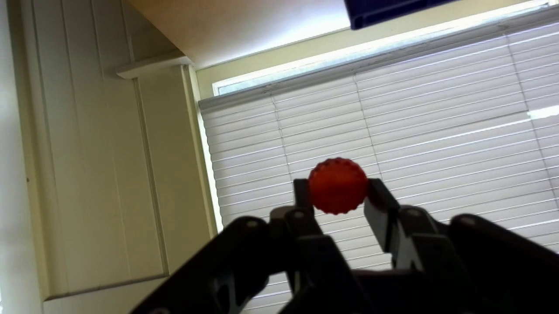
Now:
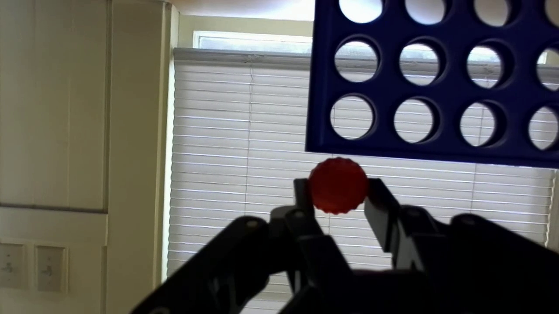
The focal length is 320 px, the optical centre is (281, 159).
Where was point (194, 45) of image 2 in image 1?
[215, 94]
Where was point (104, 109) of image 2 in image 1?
[147, 174]
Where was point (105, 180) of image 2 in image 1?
[160, 242]
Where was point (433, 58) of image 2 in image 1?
[442, 34]
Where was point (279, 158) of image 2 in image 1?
hidden
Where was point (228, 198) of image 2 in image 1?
hidden
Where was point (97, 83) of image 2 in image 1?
[137, 152]
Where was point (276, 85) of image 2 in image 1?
[299, 105]
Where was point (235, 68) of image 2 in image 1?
[256, 101]
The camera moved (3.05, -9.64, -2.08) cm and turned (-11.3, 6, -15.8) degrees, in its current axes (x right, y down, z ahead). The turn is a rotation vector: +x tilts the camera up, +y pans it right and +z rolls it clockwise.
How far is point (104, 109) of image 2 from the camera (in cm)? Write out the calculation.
In image 1: (147, 174)
Lens distortion: small
With the camera's turn undone = (147, 174) rotated by (11.3, -6, 15.8) degrees = (112, 65)
Parallax in y = 65 - 109 = -44 px
Pixels from centre = 65 - 159 = -94 px
Depth = (focal length * move down - pixels from centre * move ahead) / parallax = (320 * (-9.64) - (-94) * (-2.08)) / (-44) = (-3084.8 - 195.52) / (-44) = -3280.32 / (-44) = 74.6 cm
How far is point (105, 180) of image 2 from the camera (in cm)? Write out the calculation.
In image 1: (160, 242)
Lens distortion: small
With the camera's turn undone = (160, 242) rotated by (11.3, -6, 15.8) degrees = (113, 139)
Parallax in y = 139 - 180 = -41 px
Pixels from centre = 139 - 159 = -20 px
Depth = (focal length * move down - pixels from centre * move ahead) / parallax = (320 * (-9.64) - (-20) * (-2.08)) / (-41) = (-3084.8 - 41.6) / (-41) = -3126.4 / (-41) = 76.3 cm
